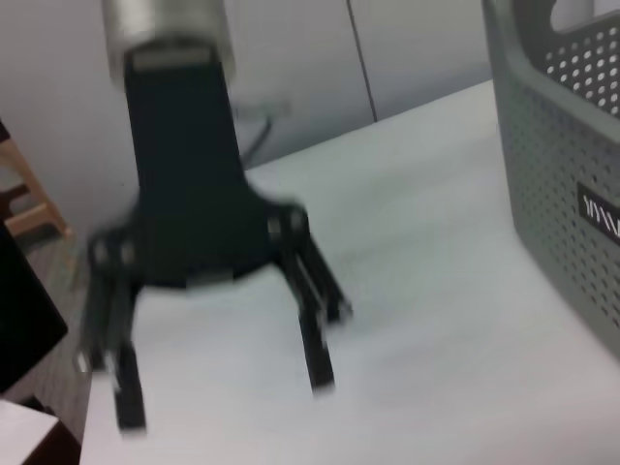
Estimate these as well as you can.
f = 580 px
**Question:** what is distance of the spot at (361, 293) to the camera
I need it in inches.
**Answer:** about 17.5 in

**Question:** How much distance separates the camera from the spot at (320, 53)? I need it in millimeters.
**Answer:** about 643 mm

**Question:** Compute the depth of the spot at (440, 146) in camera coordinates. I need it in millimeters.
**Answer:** about 582 mm

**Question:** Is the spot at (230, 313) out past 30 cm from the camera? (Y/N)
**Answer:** Y

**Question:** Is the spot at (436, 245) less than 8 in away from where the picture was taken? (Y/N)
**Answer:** N

